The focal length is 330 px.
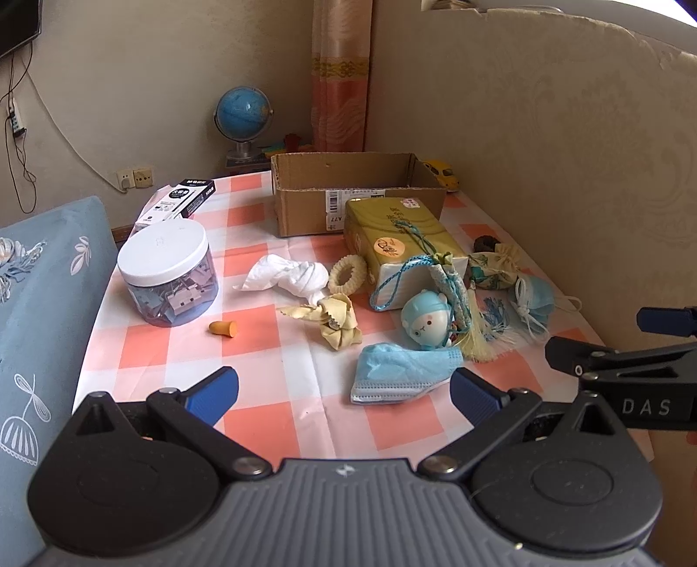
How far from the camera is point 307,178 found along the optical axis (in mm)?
493

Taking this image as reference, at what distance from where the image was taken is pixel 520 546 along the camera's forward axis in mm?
34

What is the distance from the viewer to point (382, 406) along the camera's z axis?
0.247 metres

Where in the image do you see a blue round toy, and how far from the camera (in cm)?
[427,319], 26.9 cm

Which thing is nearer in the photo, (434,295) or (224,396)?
(224,396)

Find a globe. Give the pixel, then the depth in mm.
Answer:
[244,118], 998 mm

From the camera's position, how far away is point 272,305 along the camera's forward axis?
12.86 inches

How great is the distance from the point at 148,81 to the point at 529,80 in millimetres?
1312

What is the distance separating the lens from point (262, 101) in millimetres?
1011

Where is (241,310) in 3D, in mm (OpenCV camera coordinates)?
(-105, 17, 320)

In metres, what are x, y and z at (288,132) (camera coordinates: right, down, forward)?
(-0.243, -0.694, 1.268)

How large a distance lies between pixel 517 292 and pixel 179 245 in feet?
1.140

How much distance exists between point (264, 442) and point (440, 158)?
61.5cm

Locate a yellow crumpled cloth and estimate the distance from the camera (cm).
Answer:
[336, 321], 27.2 cm

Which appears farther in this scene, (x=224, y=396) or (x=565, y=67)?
(x=565, y=67)

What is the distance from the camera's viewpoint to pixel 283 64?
1.059 metres

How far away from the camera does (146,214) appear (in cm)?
42.3

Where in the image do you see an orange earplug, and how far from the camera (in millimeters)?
(223, 328), 288 millimeters

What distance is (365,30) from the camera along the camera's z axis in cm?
73.2

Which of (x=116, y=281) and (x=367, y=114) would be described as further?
(x=367, y=114)

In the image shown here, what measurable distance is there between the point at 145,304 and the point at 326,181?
1.113ft

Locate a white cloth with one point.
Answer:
[292, 277]

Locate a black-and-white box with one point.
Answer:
(179,205)
